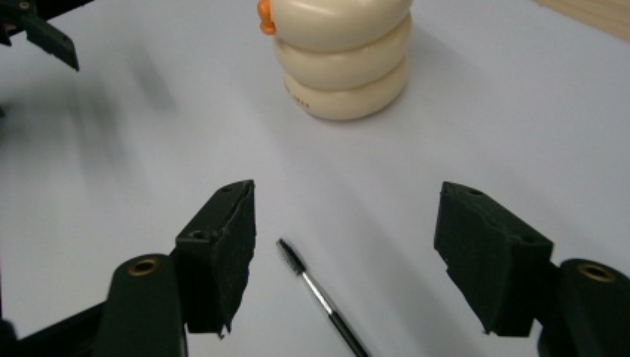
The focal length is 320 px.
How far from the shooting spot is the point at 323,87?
225 mm

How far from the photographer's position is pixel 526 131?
0.227 m

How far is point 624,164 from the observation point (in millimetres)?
202

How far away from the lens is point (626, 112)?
8.68 inches

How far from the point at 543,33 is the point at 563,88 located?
69mm

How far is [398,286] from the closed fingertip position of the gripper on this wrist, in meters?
0.105

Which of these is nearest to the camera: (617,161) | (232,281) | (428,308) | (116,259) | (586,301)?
(586,301)

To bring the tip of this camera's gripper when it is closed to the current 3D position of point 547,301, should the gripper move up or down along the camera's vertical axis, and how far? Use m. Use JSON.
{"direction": "down", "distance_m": 0.019}

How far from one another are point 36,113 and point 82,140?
3.44 inches

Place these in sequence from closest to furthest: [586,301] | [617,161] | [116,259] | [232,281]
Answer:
[586,301], [232,281], [617,161], [116,259]

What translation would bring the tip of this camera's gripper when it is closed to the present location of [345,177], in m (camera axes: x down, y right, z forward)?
(-0.007, 0.014, 0.122)

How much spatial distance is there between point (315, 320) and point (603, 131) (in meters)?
0.227

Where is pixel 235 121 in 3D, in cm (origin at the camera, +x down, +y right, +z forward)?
(-5.0, -7.0, 28.4)

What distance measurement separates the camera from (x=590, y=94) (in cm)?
23.3

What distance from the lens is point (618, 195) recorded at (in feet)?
0.633

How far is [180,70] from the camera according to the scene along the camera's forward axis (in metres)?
0.336

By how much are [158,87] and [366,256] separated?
271 millimetres

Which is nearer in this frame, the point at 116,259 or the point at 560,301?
the point at 560,301

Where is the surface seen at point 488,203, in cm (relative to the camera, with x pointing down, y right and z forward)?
(0.6, 4.5, 8.3)

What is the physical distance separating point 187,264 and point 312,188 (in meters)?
0.170

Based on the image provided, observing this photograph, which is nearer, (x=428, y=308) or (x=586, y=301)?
(x=586, y=301)

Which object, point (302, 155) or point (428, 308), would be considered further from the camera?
point (302, 155)

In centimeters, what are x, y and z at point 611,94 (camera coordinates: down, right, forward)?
(-6.0, 21.3, 23.0)

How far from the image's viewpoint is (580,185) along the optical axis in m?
0.200

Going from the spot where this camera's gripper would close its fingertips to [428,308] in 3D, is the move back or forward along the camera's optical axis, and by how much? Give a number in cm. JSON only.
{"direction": "forward", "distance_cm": 6.9}

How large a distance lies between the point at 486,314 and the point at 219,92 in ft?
0.953

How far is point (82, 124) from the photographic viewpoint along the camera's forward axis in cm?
32.1
